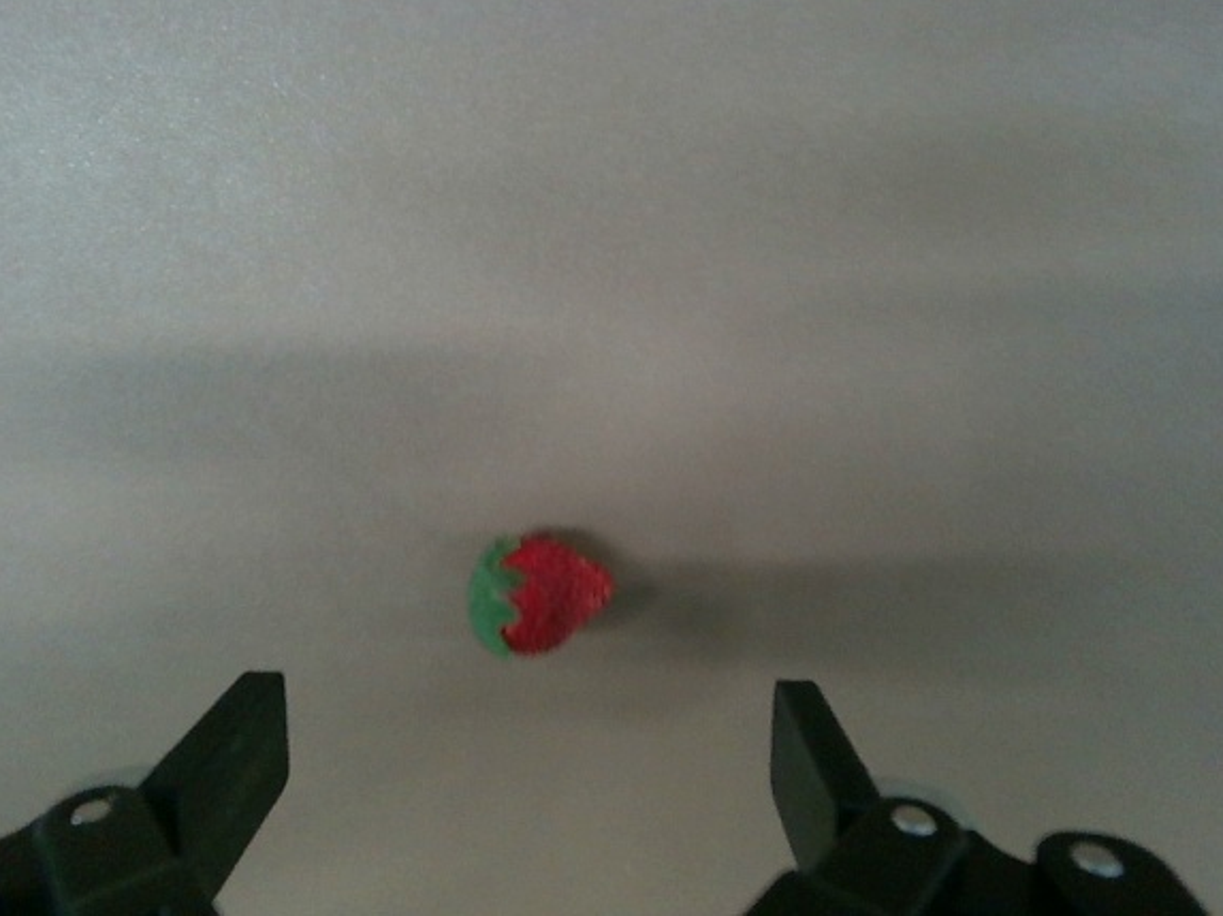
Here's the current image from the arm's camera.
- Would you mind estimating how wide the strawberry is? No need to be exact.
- 0.03m.
